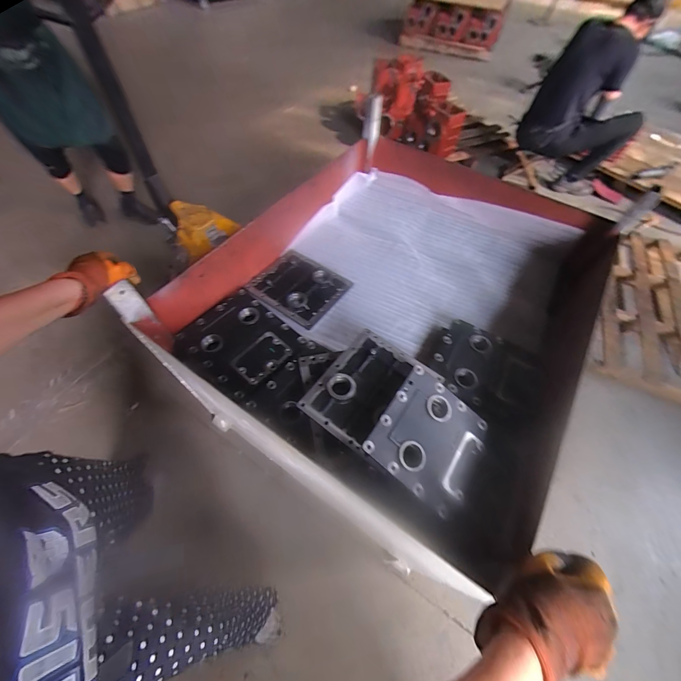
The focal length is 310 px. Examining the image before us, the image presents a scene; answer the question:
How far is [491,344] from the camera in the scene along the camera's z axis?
798mm

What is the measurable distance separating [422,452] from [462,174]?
0.984 meters

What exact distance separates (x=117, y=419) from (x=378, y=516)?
1049 millimetres

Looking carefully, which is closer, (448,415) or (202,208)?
(448,415)

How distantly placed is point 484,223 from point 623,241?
1.532 meters

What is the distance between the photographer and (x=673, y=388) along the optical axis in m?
1.384

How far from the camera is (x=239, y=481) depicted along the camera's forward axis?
1.143 metres

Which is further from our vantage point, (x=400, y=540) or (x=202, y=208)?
(x=202, y=208)

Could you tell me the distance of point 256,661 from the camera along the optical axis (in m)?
0.870

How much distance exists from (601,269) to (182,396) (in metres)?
1.461

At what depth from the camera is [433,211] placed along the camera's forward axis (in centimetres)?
111.7

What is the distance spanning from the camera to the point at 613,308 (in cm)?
161.2

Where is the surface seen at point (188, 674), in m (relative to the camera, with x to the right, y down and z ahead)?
(-0.415, 0.915, 0.853)

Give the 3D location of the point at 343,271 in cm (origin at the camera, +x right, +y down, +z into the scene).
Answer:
(0.8, -21.4, 97.3)

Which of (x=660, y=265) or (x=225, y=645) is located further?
(x=660, y=265)

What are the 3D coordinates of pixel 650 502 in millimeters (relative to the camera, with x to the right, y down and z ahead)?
(1214, 636, 1221)

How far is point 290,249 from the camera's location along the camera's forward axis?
984 millimetres

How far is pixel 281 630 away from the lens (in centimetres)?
90.5

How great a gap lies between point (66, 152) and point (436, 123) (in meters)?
2.078

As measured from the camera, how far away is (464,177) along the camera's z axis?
1.093 metres

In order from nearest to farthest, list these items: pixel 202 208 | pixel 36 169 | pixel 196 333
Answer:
pixel 196 333, pixel 202 208, pixel 36 169

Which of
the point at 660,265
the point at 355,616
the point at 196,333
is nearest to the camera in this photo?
the point at 196,333

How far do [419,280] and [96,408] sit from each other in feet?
4.299
